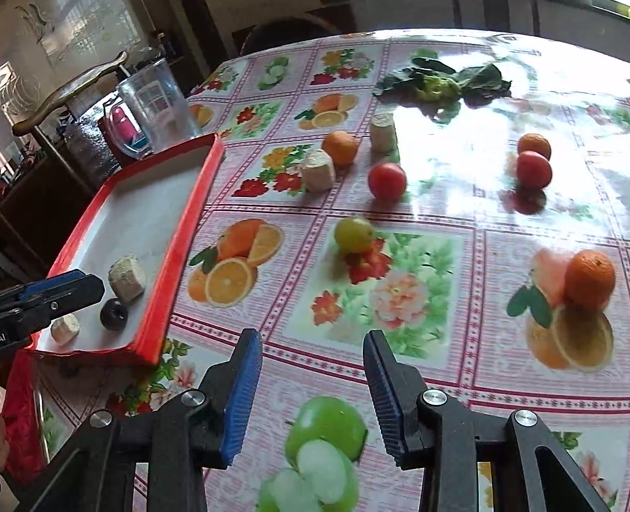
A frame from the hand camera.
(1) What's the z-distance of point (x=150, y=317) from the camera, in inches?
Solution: 7.8 in
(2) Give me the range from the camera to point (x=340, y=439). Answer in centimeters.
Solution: 14.3 cm
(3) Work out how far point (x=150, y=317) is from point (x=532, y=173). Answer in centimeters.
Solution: 30.3 cm
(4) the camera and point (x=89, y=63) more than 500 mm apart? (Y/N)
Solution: Y
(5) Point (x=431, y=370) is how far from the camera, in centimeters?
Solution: 15.4 cm
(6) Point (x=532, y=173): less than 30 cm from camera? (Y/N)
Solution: Y
